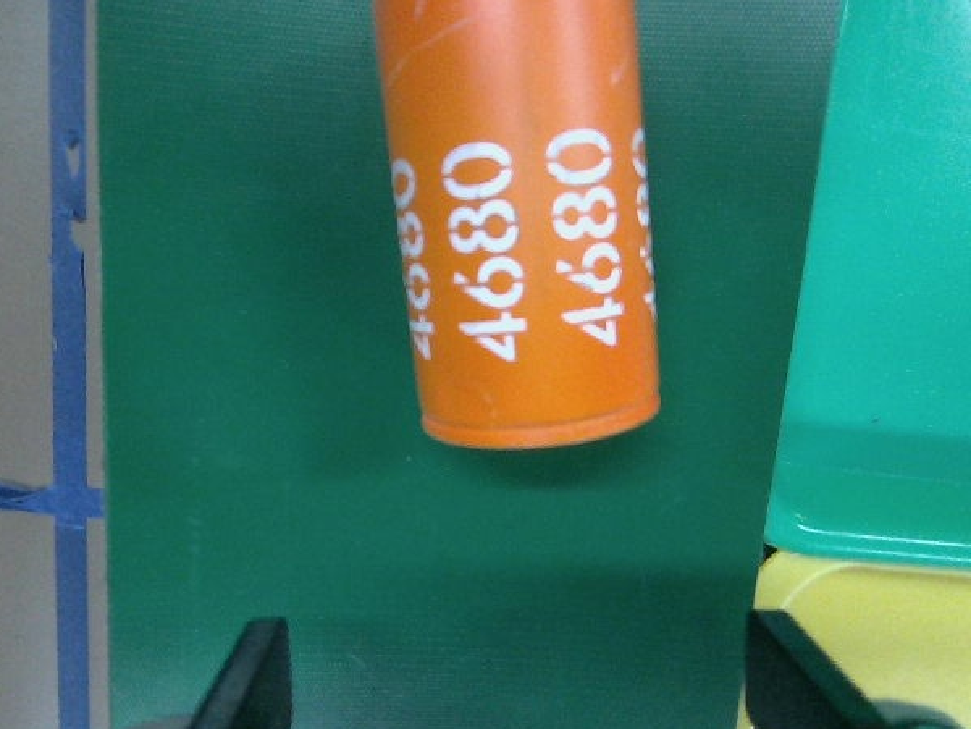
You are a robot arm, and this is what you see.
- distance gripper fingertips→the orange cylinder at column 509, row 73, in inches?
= 4.4
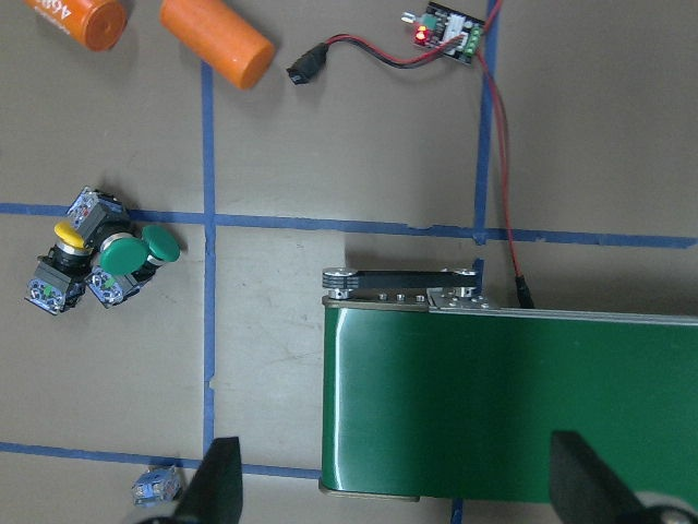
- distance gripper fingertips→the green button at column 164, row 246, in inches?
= 13.1
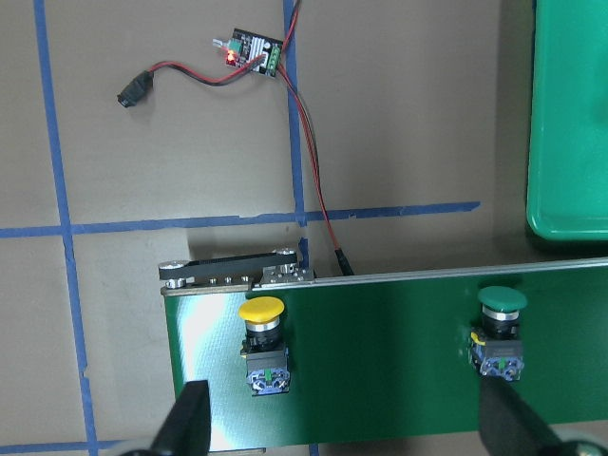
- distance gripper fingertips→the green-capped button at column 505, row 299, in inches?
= 10.4
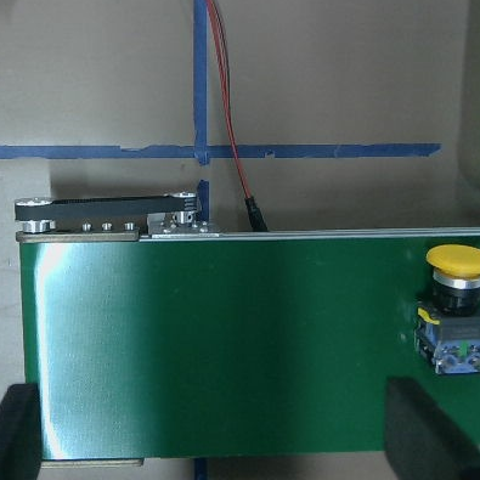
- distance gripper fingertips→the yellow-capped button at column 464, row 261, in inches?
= 10.3
